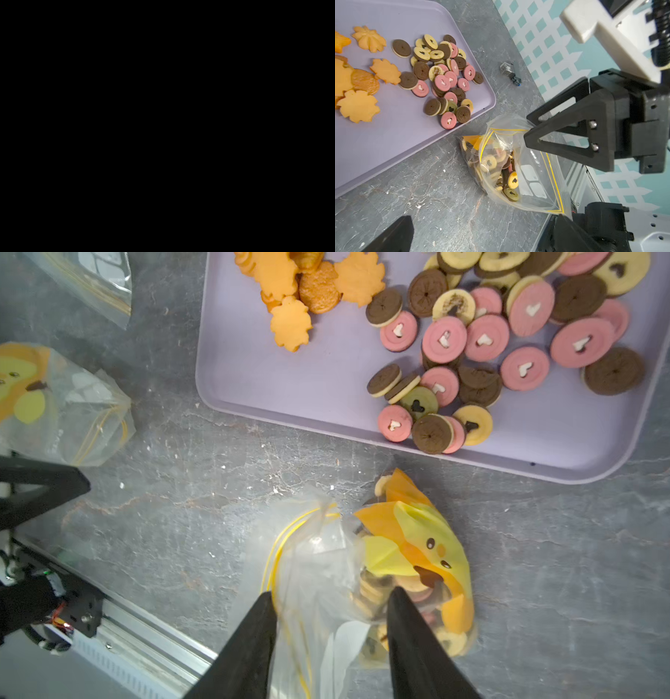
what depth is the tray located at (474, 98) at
36.6 centimeters

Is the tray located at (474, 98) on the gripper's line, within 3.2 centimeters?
yes

